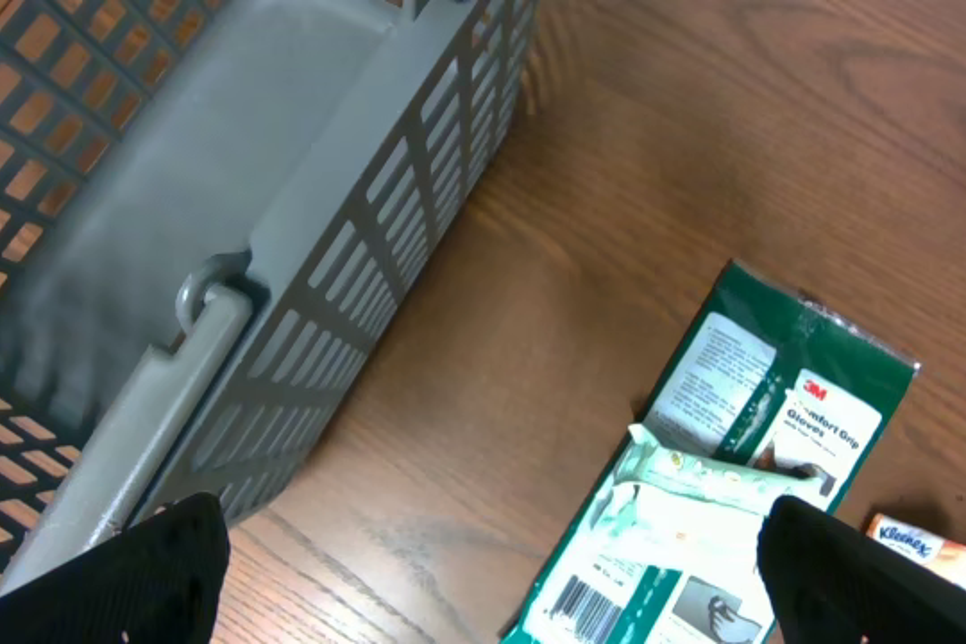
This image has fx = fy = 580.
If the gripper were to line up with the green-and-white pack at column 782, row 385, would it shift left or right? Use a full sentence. The lateral correction needed for the green-and-white pack at column 782, row 385 is to the right.
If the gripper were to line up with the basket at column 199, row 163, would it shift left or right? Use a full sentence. The lateral correction needed for the basket at column 199, row 163 is to the left.
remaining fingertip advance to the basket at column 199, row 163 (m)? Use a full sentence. Only counting the approach direction, the basket at column 199, row 163 is forward of the fingertip plane by 0.348 m.
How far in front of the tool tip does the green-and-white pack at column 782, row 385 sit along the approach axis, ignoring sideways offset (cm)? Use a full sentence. The remaining forward travel before the fingers are even with the green-and-white pack at column 782, row 385 is 25.4 cm.
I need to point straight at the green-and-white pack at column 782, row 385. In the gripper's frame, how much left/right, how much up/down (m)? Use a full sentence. To line the gripper up with the green-and-white pack at column 782, row 385 in its own frame, it should move 0.194 m to the right and 0.133 m down.
